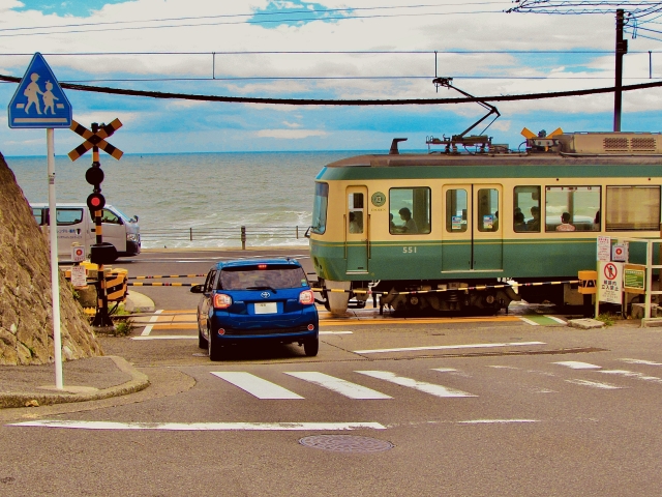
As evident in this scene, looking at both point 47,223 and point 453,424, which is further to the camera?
point 47,223

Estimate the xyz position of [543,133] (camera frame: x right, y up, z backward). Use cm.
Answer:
(502, 273, -2183)

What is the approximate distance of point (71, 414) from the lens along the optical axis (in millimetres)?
8453

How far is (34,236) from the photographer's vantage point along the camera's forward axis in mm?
12805

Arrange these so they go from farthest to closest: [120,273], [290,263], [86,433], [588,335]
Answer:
[120,273] > [588,335] > [290,263] > [86,433]

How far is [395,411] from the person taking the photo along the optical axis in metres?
9.20

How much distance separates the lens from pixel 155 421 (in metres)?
8.26

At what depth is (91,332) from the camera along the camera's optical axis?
42.7ft

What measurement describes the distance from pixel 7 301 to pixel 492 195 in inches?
469

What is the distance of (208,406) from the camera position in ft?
30.4

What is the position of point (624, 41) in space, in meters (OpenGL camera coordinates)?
(9.20, 6.48, -28.98)

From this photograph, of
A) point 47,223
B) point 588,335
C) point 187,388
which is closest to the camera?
point 187,388

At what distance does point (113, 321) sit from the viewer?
19.9m

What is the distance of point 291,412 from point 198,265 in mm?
24320

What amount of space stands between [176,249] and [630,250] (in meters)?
24.8

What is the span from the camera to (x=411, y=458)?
7113 mm

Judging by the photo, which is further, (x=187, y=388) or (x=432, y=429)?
(x=187, y=388)

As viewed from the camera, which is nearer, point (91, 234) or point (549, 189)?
point (549, 189)

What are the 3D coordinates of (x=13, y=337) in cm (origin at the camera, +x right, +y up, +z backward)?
(-365, -102, -1063)

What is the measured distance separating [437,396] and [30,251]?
19.2ft

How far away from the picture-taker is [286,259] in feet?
48.5

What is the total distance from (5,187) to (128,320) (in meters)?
7.70

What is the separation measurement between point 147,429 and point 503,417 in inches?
132
